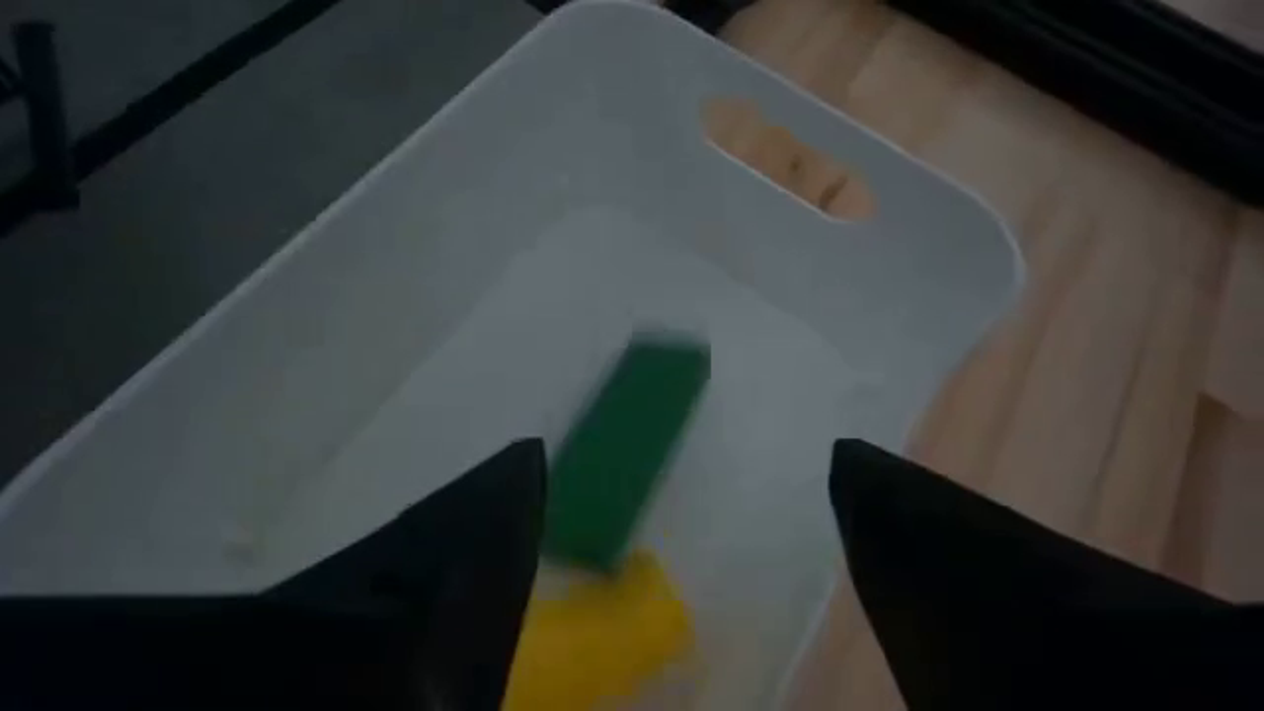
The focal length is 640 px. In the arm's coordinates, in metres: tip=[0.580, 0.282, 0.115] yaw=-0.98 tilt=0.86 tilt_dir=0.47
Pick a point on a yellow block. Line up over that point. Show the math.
Yellow block: pixel (601, 631)
Where the gripper would land: (640, 559)
Offset right in the picture ≈ -0.010 m
Offset up in the picture ≈ -0.019 m
Picture right, in the arm's axes = (cos(yaw), sin(yaw)) = (cos(-0.98), sin(-0.98)) = (0.557, -0.830)
Picture up, in the arm's axes = (-sin(yaw), cos(yaw)) = (0.830, 0.557)
Move = offset right × picture right + offset up × picture up = -0.010 × (0.557, -0.830) + (-0.019) × (0.830, 0.557) = (-0.021, -0.002) m
Goal = tip + move = (0.580, 0.282) + (-0.021, -0.002) = (0.559, 0.280) m
Length of the move = √((-0.021)² + (-0.002)²) = 0.021 m
Lined up already (within 0.02 m)? 0.021 ≥ 0.02, so no
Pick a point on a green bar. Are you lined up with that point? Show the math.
Green bar: pixel (627, 445)
Where the gripper would land: (640, 559)
Offset right in the picture ≈ -0.005 m
Offset up in the picture ≈ 0.031 m
Picture right, in the arm's axes = (cos(yaw), sin(yaw)) = (cos(-0.98), sin(-0.98)) = (0.557, -0.830)
Picture up, in the arm's axes = (-sin(yaw), cos(yaw)) = (0.830, 0.557)
Move = offset right × picture right + offset up × picture up = -0.005 × (0.557, -0.830) + 0.031 × (0.830, 0.557) = (0.023, 0.021) m
Goal = tip + move = (0.580, 0.282) + (0.023, 0.021) = (0.603, 0.303) m
Length of the move = √(0.023² + 0.021²) = 0.031 m
Lined up (within 0.02 m)? 0.031 ≥ 0.02, so no
